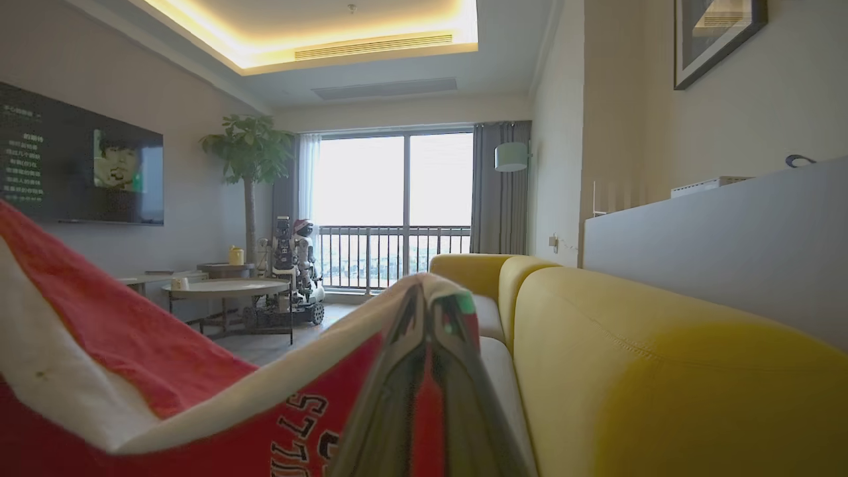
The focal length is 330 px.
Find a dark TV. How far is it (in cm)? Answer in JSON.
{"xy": [79, 166], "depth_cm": 198.3}
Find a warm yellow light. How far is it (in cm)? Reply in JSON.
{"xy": [311, 32], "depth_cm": 280.2}
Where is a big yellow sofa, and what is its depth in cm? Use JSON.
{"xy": [662, 377], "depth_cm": 36.3}
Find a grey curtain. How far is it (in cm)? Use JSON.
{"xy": [500, 192], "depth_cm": 366.1}
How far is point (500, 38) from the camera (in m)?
2.705
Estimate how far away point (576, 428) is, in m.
0.515
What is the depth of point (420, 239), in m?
4.082
